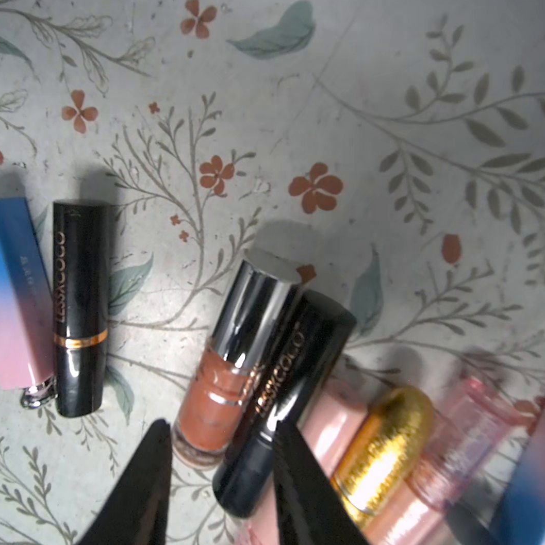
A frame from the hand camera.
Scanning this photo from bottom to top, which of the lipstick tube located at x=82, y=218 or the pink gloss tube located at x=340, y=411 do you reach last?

the lipstick tube

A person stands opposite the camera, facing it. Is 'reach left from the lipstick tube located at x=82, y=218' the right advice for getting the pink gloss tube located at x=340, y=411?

yes

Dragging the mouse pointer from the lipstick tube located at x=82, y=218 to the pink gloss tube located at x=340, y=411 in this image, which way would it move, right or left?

right

